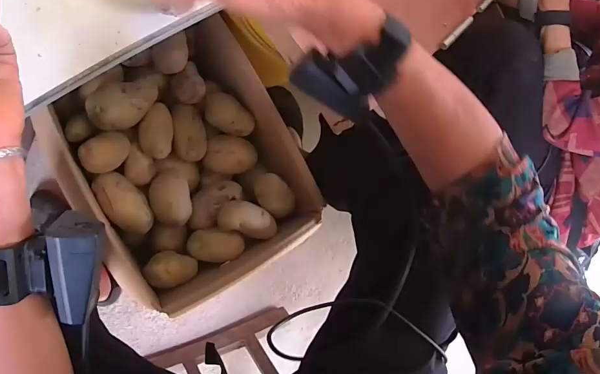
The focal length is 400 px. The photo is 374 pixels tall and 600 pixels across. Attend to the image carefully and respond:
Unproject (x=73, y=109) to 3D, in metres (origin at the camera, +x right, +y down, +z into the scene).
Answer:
(-0.327, -0.106, 0.500)

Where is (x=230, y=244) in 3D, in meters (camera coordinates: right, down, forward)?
(-0.098, 0.085, 0.568)

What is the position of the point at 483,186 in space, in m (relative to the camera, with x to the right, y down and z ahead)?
(0.136, 0.005, 0.270)

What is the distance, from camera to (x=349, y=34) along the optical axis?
0.783 ft

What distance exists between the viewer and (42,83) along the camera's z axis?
28.9 cm

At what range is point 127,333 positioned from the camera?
25.98 inches

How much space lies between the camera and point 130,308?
0.672 m

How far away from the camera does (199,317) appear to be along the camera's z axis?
730mm

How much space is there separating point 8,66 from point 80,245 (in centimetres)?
13.8

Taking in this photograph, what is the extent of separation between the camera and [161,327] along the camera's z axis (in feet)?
2.277

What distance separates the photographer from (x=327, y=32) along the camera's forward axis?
242 millimetres

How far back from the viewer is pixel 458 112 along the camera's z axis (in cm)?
26.0

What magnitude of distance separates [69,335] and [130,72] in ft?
1.426

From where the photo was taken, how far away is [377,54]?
0.244m
